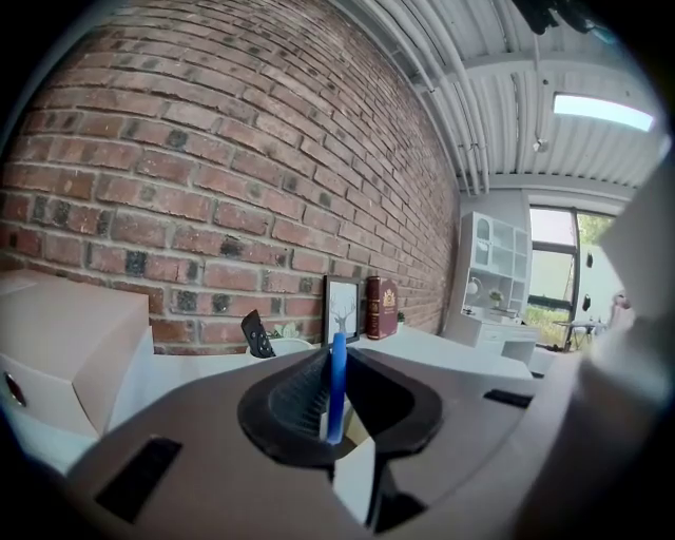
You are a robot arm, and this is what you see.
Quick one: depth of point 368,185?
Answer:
roughly 53.5 cm
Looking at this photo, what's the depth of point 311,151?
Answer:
roughly 36.5 cm
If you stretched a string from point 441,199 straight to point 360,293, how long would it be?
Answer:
roughly 136.4 cm
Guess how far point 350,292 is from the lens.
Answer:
roughly 50.7 cm
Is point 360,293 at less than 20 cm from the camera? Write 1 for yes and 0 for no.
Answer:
0
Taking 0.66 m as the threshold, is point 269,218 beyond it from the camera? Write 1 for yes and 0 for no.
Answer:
0
